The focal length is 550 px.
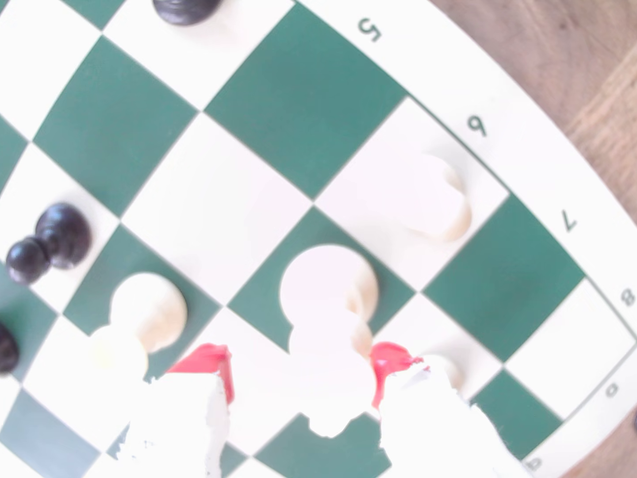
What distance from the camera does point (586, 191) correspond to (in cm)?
13.7

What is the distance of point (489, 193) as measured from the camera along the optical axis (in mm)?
138

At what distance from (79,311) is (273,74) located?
3.47 inches

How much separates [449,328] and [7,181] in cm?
13.7

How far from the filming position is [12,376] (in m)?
0.15

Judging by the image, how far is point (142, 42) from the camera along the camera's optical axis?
0.420 feet

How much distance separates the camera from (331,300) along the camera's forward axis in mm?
134

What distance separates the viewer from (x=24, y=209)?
13.9cm

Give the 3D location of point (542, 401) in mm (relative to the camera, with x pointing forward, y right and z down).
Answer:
(155, 72, 52)

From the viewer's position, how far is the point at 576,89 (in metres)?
0.13

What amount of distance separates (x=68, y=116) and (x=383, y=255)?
9.5 centimetres

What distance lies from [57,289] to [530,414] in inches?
6.02

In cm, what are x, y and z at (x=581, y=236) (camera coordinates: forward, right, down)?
(14.1, 7.6, -0.1)

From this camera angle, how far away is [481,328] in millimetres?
149

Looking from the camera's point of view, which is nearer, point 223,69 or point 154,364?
point 223,69

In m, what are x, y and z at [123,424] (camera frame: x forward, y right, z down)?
(0.158, -0.063, 0.060)

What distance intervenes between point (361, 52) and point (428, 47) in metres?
0.02

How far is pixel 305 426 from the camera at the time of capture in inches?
6.19

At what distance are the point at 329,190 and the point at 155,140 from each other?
0.05 meters

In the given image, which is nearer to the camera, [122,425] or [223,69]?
[223,69]

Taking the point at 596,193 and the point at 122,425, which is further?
the point at 122,425
